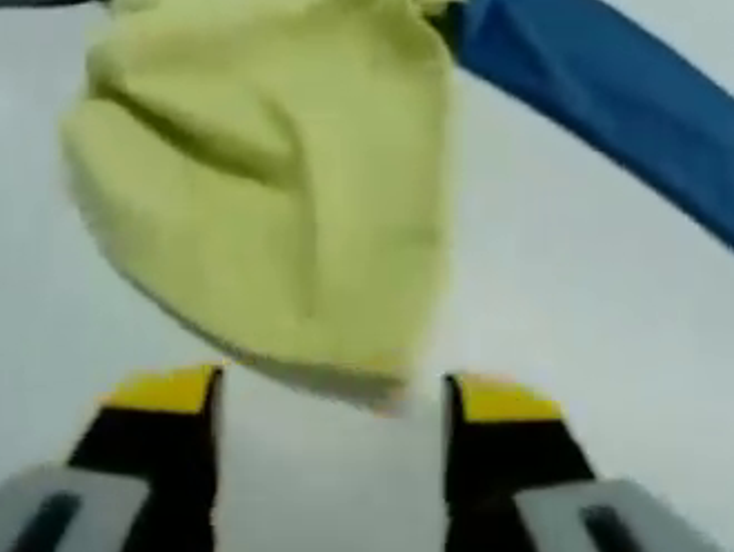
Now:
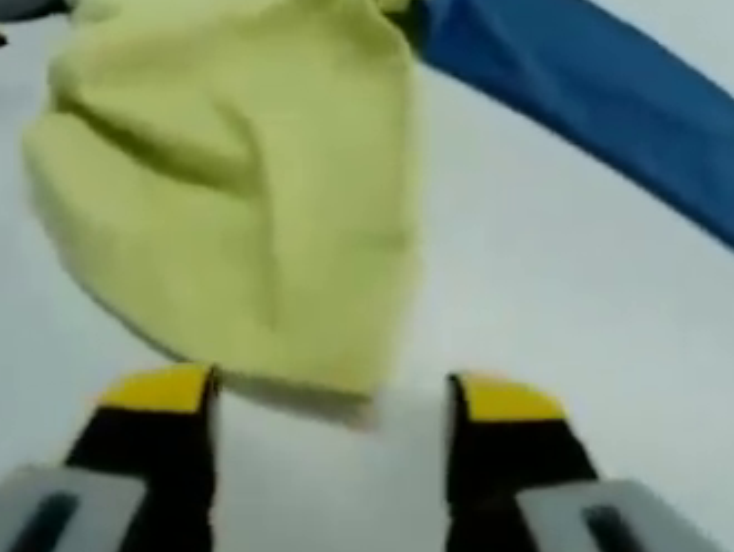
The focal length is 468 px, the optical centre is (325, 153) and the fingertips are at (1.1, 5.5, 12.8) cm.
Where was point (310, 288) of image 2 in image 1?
[346, 280]
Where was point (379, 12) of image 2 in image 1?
[419, 15]
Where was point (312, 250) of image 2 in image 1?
[349, 244]
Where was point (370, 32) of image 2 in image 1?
[409, 34]
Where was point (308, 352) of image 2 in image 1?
[341, 341]
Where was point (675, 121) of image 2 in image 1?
[694, 133]
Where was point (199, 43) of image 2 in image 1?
[239, 37]
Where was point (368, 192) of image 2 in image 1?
[403, 191]
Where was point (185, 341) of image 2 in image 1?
[222, 325]
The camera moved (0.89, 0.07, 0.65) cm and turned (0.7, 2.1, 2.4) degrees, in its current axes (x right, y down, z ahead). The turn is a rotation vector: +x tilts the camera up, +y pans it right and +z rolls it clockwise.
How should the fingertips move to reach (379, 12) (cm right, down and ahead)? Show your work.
Match in image 1: (419, 15)
Lens distortion: too large to triangulate
Depth ~ 25.2 cm
Right of the camera ~ 3.0 cm
Down from the camera ~ -7.9 cm
Offset = (right, down, depth) - fingertips = (3.0, -7.9, 25.2) - (1.1, 5.5, 12.8) = (1.9, -13.4, 12.4) cm
Is that point where the fingertips would close? no
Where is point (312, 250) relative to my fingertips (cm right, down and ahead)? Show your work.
Match in image 1: (349, 244)
Lens distortion: small
Corrected for the turn = (349, 244) rotated by (-0.7, -2.1, -2.4) degrees = (336, 249)
Parallax in x = 336 - 312 = 24 px
Pixels from centre = 336 - 325 = 11 px
Depth = (focal length * move right - pixels from centre * move ahead) / parallax = (468 * 0.89 - 11 * 0.65) / 24 = (416.52 - 7.15) / 24 = 409.37 / 24 = 17.1 cm
Right of the camera = (x - centre x) * depth / focal length = (312 - 325) * 17.1 / 468 = -0.5 cm
Down from the camera = (y - centre y) * depth / focal length = (250 - 153) * 17.1 / 468 = 3.5 cm
Offset = (right, down, depth) - fingertips = (-0.5, 3.5, 17.1) - (1.1, 5.5, 12.8) = (-1.6, -2.0, 4.3) cm
Is that point where the fingertips would close? no
